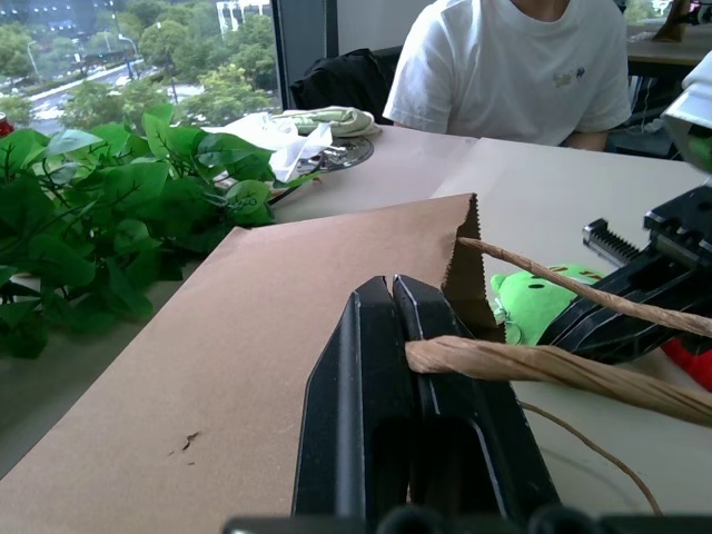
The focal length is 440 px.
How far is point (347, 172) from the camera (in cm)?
60.2
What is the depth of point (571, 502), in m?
0.212
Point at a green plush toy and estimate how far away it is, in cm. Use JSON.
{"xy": [530, 300], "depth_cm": 30.1}
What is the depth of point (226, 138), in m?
0.441
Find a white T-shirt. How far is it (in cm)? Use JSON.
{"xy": [485, 71], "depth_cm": 81.1}
